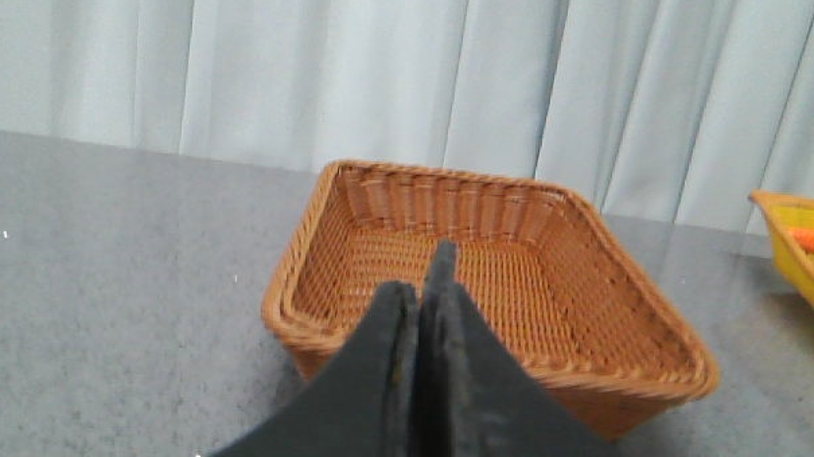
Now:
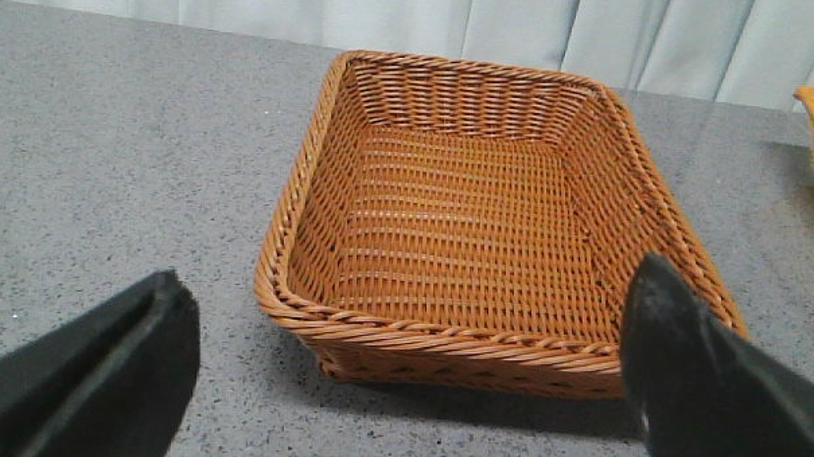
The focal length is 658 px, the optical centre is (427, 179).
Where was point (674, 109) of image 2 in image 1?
[637, 228]
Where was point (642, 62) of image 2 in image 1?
[604, 187]
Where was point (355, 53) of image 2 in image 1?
[346, 161]
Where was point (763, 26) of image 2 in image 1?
[708, 154]
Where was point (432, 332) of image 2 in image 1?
hidden
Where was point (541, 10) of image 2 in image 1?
[510, 139]
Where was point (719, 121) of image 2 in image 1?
[679, 238]
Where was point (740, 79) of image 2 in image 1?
[694, 203]
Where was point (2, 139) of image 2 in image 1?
[11, 233]
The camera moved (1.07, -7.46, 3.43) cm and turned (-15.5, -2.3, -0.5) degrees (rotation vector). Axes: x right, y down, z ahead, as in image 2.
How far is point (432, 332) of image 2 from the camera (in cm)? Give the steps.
In image 1: hidden, so can't triangulate
Depth by eye ≈ 29.8 cm
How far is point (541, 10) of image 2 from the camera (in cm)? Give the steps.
In image 1: (510, 139)
Lens distortion: small
Corrected for the turn = (510, 139) rotated by (15.5, 2.3, 0.5) degrees = (544, -47)
Parallax in y = -47 − 10 = -57 px
Pixels from centre = -47 − 179 = -226 px
Depth = (focal length × move down − pixels from centre × move ahead) ÷ parallax = (658 × (-7.46) − (-226) × 3.43) ÷ (-57) = (-4908.68 − (-775.18)) ÷ (-57) = -4133.5 ÷ (-57) = 72.5 cm
